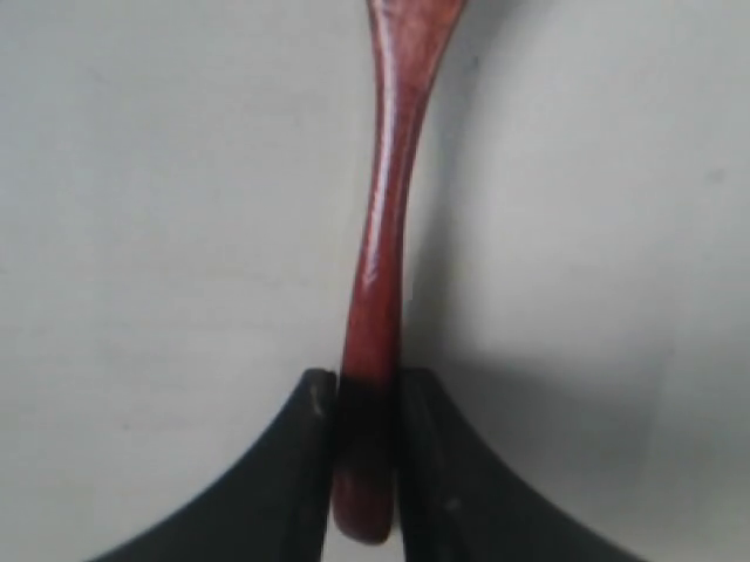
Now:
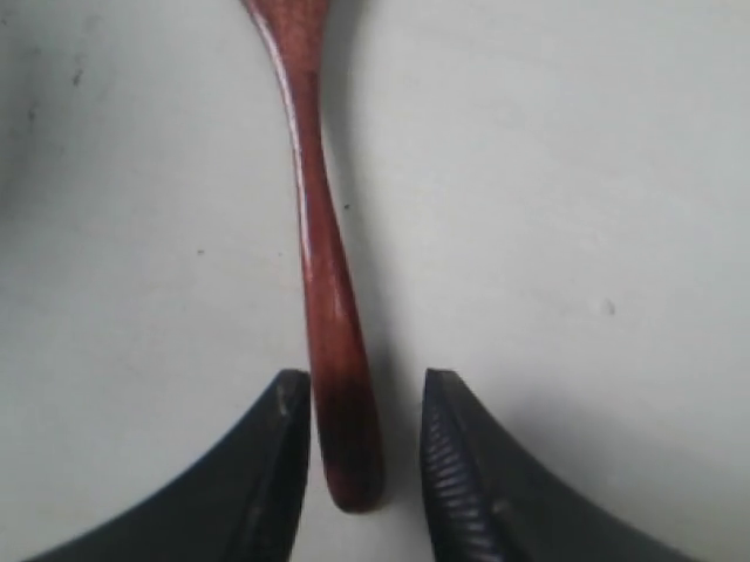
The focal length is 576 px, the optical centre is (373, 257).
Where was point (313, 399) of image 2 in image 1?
on the gripper
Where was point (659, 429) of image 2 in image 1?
out of view
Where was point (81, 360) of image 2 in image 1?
[50, 92]
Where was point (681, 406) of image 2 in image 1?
out of view
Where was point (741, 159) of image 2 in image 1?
out of view
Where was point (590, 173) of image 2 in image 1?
out of view
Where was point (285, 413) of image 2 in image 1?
on the gripper
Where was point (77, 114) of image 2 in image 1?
out of view
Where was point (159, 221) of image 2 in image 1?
out of view
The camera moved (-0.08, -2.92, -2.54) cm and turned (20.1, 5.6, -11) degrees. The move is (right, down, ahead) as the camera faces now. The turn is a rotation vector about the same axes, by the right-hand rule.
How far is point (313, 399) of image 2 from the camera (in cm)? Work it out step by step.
In image 1: it moves with the camera, so can't triangulate
Estimated depth ≈ 14.1 cm
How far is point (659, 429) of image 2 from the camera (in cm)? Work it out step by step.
In image 1: out of view, so can't triangulate
Estimated depth ≈ 15.4 cm
